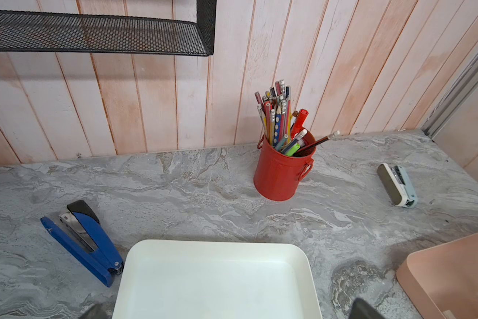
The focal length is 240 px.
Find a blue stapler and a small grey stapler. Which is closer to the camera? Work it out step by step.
Blue stapler: at (86, 239), depth ≈ 37.1 cm
Small grey stapler: at (398, 185), depth ≈ 51.0 cm
Comparison: 37.1 < 51.0
Closer to the camera: blue stapler
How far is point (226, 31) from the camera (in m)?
0.44
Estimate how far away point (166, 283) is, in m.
0.36
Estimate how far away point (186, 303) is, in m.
0.34
